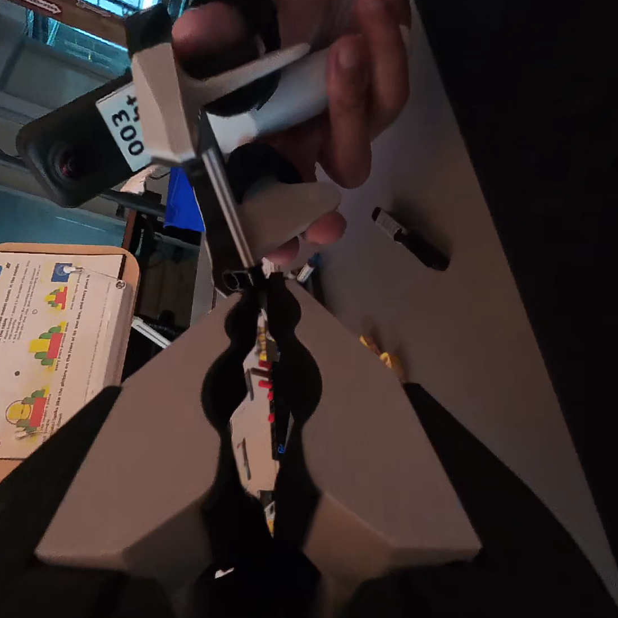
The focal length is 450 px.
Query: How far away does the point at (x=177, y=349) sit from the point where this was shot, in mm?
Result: It's roughly 104 millimeters from the lens.
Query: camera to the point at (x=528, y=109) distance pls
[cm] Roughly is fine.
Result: 17 centimeters from the camera.
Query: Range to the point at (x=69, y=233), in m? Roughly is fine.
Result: It's roughly 4.39 meters from the lens.
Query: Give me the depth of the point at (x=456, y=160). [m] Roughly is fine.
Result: About 0.24 meters.
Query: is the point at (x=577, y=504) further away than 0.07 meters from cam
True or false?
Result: True
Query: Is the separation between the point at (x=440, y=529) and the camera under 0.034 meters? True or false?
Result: False
